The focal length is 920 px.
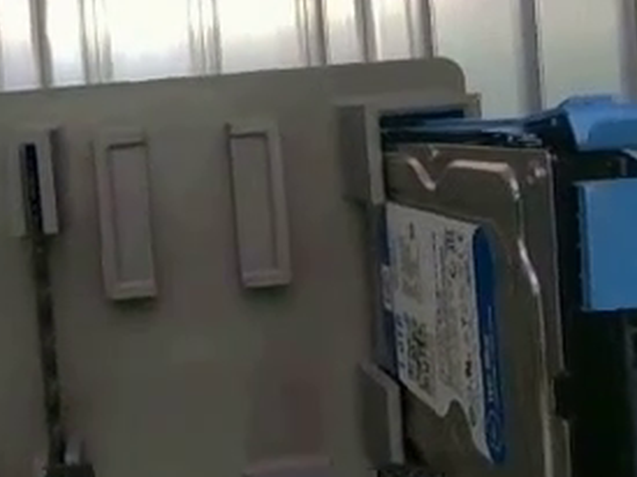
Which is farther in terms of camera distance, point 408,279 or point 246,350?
point 246,350

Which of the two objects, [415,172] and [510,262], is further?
[415,172]

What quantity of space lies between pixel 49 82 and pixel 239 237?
0.291 feet

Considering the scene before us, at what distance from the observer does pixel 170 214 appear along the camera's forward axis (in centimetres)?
32.4

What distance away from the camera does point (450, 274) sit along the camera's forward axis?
0.254 meters

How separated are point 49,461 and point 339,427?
10.4 centimetres

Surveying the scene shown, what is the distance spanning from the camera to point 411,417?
1.003ft

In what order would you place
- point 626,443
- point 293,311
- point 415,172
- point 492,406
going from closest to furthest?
point 626,443
point 492,406
point 415,172
point 293,311

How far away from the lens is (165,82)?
0.319 metres

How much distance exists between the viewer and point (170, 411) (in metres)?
0.334

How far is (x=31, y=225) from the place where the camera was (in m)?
0.295

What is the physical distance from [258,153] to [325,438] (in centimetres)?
10.7

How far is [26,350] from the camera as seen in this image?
0.322m

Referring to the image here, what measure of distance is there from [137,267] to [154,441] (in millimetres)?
65

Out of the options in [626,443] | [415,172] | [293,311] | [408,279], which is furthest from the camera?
[293,311]

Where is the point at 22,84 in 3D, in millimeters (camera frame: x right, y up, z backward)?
(-106, 55, -318)

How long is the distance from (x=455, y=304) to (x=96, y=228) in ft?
0.438

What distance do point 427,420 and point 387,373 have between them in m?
0.040

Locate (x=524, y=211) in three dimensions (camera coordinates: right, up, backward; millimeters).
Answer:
(43, 6, -206)

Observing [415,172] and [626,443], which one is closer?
[626,443]

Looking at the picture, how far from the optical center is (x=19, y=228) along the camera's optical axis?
0.971ft

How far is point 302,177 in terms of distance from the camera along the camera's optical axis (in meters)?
0.331

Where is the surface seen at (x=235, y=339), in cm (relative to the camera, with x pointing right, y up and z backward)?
(-3.0, -3.6, -33.5)
